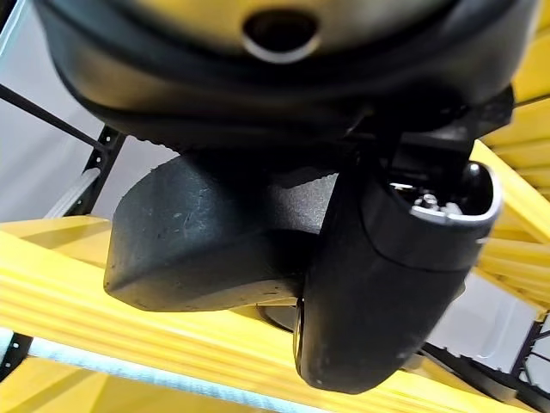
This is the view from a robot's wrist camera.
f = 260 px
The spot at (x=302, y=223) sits 83 millimetres from the camera.
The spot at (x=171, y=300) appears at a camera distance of 107 millimetres.
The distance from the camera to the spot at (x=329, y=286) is 75 millimetres.
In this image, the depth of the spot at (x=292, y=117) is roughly 54 millimetres.
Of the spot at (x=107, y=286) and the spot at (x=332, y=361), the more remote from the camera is the spot at (x=107, y=286).
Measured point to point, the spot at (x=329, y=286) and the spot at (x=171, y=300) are 69 millimetres apart.
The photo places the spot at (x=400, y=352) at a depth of 75 millimetres.
